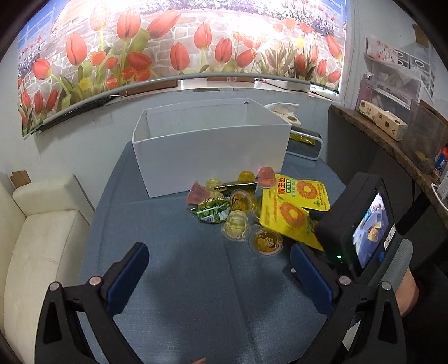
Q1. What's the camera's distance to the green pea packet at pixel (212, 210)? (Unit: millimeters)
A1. Maybe 260 mm.

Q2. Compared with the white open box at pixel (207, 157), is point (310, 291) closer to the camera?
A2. Yes

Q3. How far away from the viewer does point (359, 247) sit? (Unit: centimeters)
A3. The camera is 9.6 cm from point (359, 247).

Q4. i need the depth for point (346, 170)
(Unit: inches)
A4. Depth: 36.8 in.

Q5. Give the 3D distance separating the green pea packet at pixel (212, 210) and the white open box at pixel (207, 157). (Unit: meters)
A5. ~0.095 m

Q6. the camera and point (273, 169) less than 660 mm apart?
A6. Yes

